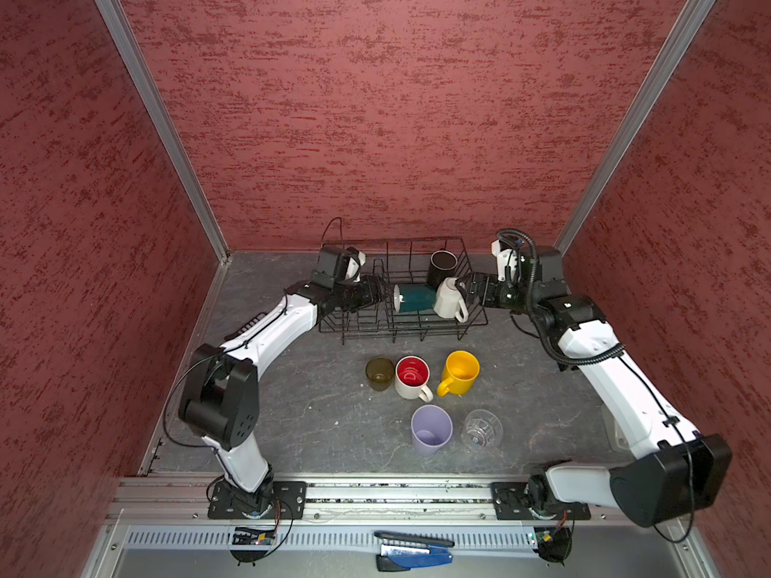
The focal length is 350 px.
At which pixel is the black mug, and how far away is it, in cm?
(440, 261), 105.3 cm
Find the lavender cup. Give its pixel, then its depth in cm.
(432, 426), 77.5 cm
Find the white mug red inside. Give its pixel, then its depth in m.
(412, 374), 0.935 m
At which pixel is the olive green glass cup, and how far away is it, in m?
(378, 370), 0.878 m
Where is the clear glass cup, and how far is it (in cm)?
(482, 429), 84.9 cm
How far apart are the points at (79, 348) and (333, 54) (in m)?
0.802
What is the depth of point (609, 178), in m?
1.014
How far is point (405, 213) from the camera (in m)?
1.136
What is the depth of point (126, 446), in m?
0.795
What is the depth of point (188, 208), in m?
1.066
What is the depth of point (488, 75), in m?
0.820
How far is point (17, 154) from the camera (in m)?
0.550
